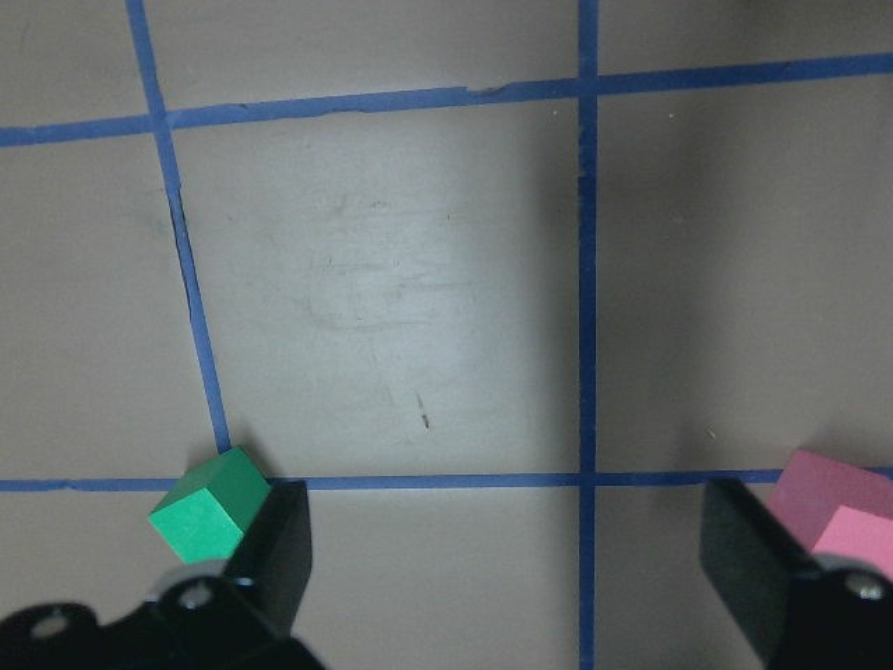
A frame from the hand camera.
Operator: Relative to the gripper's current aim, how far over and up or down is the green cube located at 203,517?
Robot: 16.9 centimetres to the left, 11.8 centimetres down
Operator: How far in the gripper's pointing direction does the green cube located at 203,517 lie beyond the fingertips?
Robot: 21.0 centimetres
